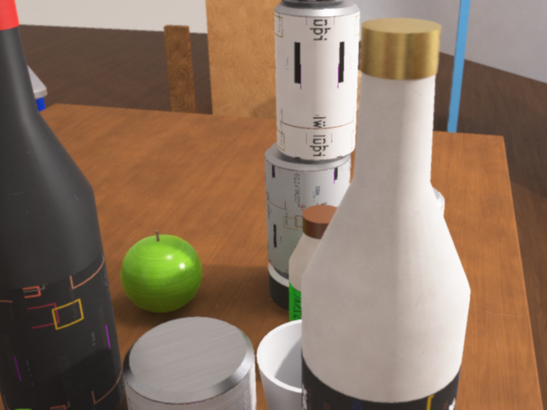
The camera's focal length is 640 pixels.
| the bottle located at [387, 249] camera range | 256 millimeters |
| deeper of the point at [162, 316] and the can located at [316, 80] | the point at [162, 316] |
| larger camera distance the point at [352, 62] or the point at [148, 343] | the point at [352, 62] |
